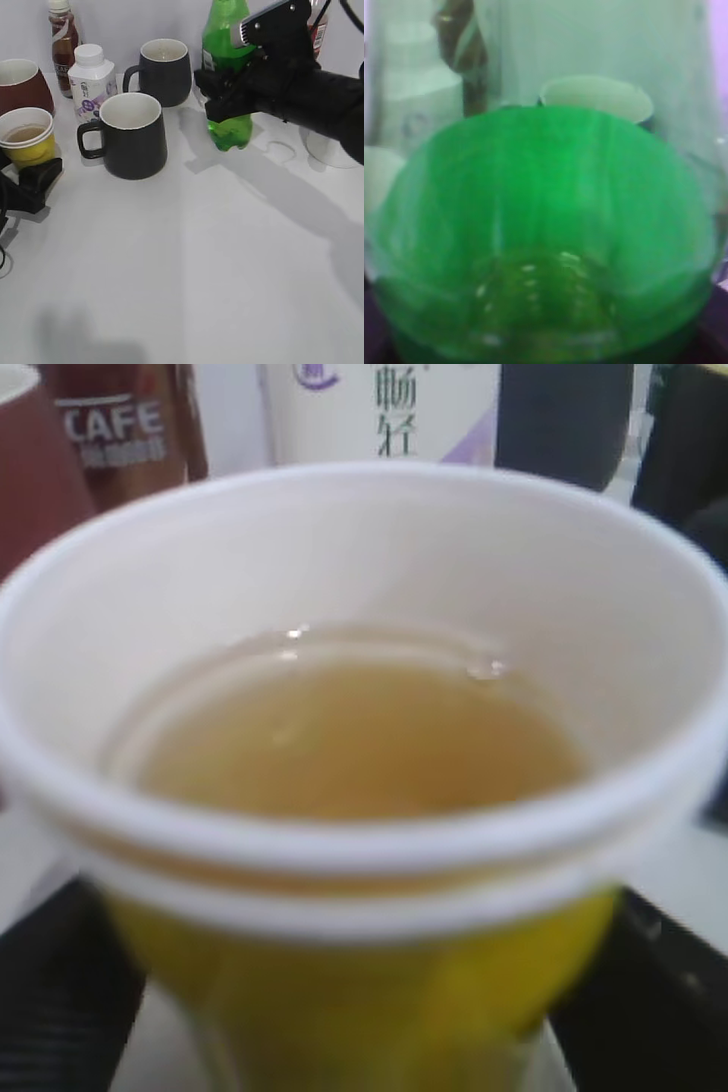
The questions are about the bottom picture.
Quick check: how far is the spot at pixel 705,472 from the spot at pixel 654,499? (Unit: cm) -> 1.7 centimeters
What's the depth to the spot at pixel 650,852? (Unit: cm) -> 15.5 centimeters
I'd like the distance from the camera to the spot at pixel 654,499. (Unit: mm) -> 156 millimeters
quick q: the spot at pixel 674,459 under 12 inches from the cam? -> yep
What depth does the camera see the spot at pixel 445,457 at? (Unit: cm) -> 17.4 centimeters
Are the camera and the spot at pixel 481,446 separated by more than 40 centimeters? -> nope
